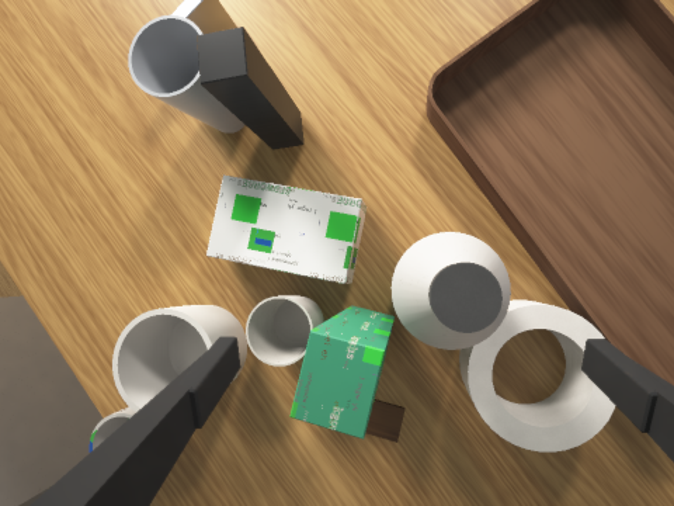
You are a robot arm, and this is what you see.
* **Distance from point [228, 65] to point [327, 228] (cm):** 14
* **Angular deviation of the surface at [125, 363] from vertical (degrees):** 1
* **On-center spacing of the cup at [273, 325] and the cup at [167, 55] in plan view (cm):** 23
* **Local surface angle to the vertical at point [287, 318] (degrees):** 90
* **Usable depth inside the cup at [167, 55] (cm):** 10
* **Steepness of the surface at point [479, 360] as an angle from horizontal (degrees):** 0
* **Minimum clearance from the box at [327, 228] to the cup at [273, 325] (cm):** 2
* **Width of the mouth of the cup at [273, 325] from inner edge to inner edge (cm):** 5
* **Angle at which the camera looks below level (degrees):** 78
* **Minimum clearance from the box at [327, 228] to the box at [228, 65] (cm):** 4
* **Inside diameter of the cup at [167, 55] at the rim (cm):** 6
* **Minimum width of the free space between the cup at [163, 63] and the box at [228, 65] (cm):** 1
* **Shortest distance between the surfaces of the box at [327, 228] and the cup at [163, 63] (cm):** 5
